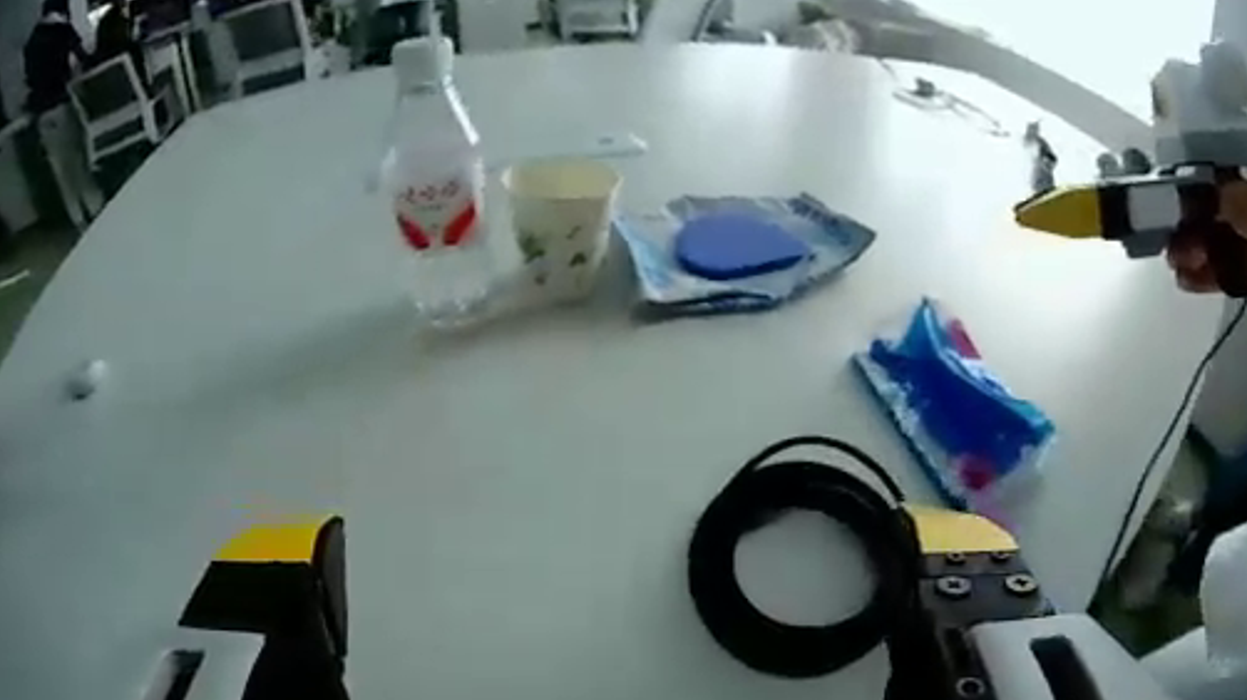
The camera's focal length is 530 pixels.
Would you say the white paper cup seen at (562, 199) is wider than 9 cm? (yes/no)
no
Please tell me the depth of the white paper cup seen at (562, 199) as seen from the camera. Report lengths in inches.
11.8 in
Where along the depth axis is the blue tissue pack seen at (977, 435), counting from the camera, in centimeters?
24.1 cm
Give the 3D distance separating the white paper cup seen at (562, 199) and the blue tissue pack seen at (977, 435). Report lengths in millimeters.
282 mm
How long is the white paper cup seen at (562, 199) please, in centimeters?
9.3 cm
